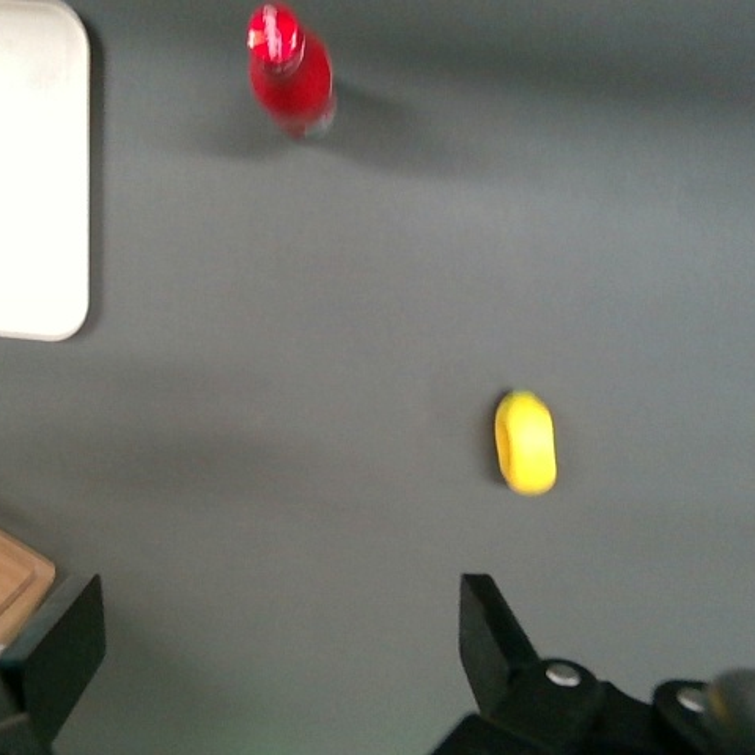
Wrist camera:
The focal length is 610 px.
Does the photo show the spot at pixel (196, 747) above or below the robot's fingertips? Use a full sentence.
The spot at pixel (196, 747) appears below the robot's fingertips in the photo.
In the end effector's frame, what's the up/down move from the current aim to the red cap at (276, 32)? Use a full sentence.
The up/down offset of the red cap at (276, 32) from the tool axis, in the gripper's frame, is 212 mm up.
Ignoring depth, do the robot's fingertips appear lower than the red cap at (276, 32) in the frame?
Yes.
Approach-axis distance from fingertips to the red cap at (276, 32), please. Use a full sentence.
In the gripper's forward direction, the gap from the tips to the red cap at (276, 32) measures 187 mm.
